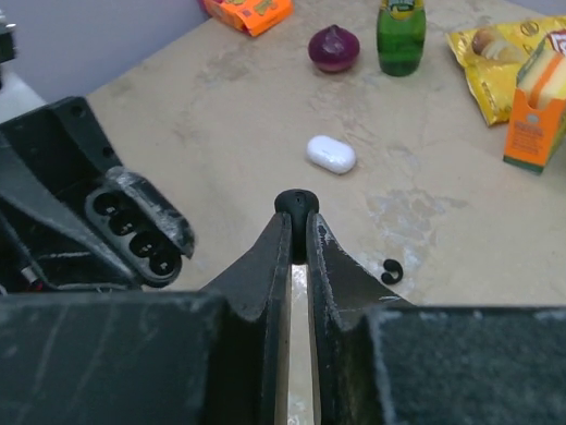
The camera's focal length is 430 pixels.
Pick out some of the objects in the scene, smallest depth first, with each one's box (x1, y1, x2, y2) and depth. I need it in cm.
1. white oval object: [307, 135, 356, 174], 53.3 cm
2. purple onion: [308, 24, 360, 73], 61.7 cm

